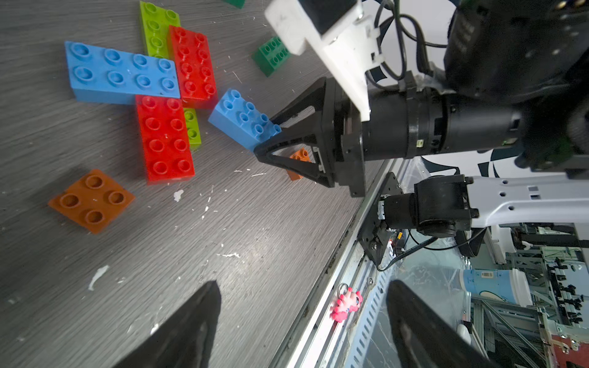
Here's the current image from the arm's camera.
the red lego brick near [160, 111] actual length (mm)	66
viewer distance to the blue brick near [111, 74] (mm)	148
